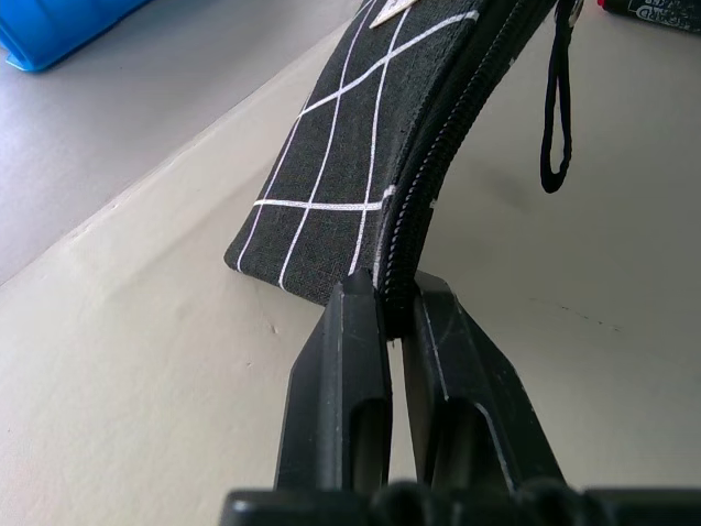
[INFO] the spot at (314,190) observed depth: 0.16 meters
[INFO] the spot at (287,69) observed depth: 0.27 meters
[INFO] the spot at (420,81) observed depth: 0.09 meters
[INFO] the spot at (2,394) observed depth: 0.17 meters
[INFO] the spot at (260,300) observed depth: 0.18 meters
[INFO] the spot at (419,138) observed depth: 0.08 meters
